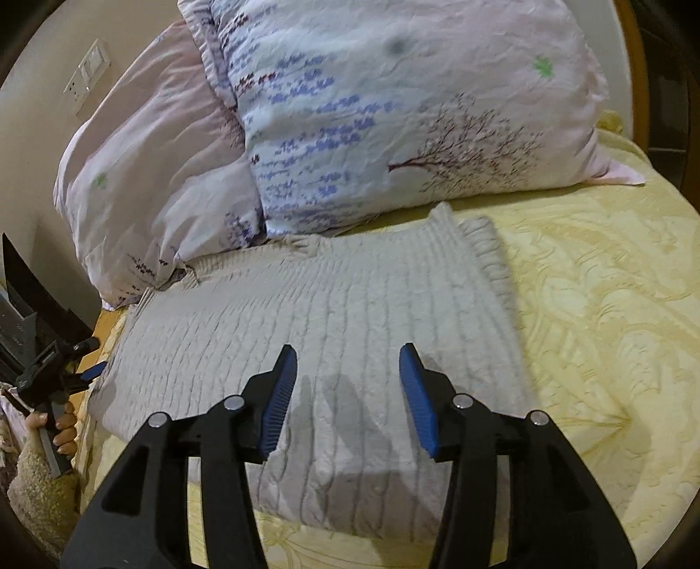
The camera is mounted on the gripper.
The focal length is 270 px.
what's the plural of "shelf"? shelves
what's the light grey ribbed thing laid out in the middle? a folded knit sweater or similar garment
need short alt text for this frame Gripper over grey knitwear on a bed
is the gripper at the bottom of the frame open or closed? open
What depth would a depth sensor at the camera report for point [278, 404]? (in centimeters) Around 8.8 centimetres.
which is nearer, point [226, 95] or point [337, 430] Point [337, 430].
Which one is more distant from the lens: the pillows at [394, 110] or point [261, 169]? Point [261, 169].
